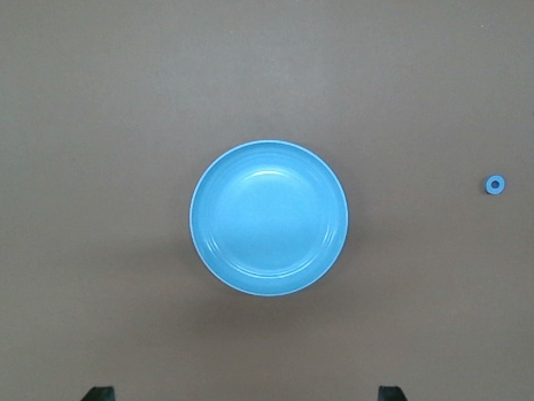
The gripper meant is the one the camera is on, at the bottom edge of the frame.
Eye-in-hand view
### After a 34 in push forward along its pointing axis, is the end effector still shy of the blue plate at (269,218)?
no

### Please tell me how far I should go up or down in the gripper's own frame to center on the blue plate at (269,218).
up 1.5 in

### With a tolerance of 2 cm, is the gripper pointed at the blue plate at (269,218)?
no

